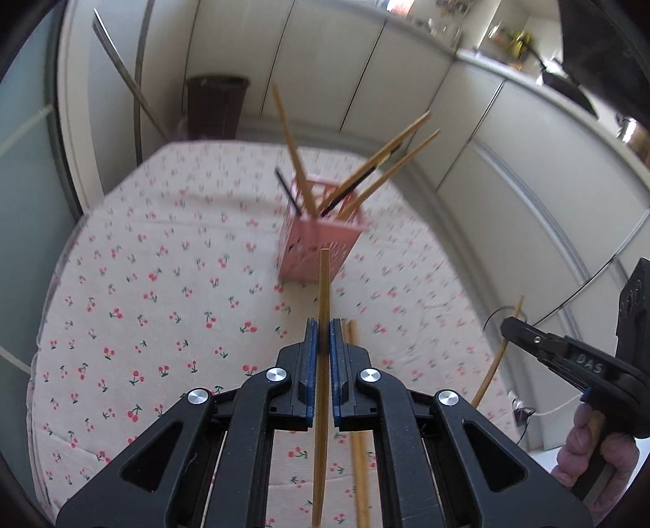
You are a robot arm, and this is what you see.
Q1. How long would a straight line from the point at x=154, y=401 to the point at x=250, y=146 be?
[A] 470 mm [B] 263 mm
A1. A

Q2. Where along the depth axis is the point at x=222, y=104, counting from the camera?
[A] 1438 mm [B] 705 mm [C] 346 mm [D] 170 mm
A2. B

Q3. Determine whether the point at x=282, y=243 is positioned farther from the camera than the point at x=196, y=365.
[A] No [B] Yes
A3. B

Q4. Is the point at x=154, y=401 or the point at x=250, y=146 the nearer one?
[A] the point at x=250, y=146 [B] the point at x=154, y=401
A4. B

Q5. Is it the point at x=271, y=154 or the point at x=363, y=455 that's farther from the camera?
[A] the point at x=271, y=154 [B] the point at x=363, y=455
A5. A

